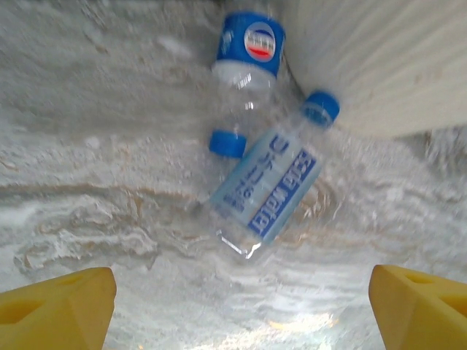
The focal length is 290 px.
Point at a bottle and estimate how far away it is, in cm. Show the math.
Position in the image: (253, 203)
Opposite edges: (251, 147), (306, 192)
Apparent span = √((306 - 251)² + (192 - 147)²) = 71 px
Actual span ≈ 5.6 cm
Distance = focal length × actual span / apparent span = 290 × 5.6 / 71 = 22.9 cm
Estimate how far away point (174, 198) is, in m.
0.251
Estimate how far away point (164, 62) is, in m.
0.261
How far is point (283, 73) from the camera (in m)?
0.291
